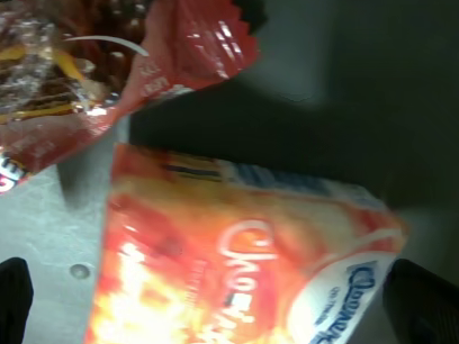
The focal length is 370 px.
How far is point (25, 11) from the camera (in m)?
0.073
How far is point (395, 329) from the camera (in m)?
0.090
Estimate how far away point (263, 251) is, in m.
0.083
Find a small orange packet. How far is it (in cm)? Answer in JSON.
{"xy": [251, 250], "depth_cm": 8.2}
